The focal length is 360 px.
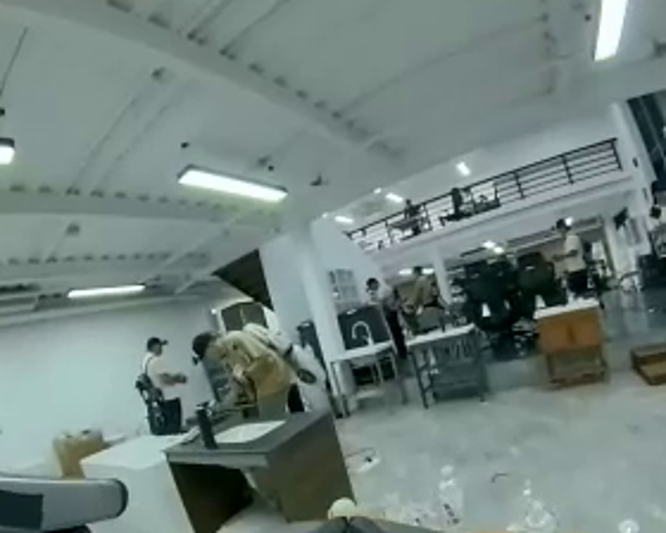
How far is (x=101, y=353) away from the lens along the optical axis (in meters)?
4.670

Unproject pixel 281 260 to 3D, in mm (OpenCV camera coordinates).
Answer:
(-728, -94, 5172)

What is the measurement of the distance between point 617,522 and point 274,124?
334.6cm

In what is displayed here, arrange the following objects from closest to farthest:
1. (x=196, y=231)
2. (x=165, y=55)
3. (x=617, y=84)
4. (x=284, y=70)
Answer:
(x=165, y=55) → (x=284, y=70) → (x=617, y=84) → (x=196, y=231)

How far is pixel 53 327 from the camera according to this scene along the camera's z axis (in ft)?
14.401

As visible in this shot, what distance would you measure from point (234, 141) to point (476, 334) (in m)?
2.910

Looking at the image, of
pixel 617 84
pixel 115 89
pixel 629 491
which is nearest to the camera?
pixel 629 491

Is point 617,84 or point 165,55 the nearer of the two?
point 165,55

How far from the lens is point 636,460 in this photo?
1.370 meters

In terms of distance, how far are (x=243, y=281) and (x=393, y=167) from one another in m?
2.796

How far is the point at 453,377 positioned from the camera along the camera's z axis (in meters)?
3.608

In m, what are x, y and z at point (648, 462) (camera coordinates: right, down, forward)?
(1.659, 0.938, 1.298)

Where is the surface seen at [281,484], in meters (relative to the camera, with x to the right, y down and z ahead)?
(-0.205, 0.812, 1.191)

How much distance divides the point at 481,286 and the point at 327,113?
247.8 centimetres

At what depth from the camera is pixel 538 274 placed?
3.707 meters

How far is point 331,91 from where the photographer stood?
8.880 ft

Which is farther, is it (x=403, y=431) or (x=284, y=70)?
(x=403, y=431)

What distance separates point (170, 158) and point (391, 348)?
9.923ft

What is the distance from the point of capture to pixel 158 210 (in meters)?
3.504

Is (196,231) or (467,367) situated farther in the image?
(196,231)

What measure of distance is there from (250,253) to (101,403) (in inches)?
122.50

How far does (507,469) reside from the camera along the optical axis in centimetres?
178.7

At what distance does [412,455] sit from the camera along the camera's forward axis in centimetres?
240.9
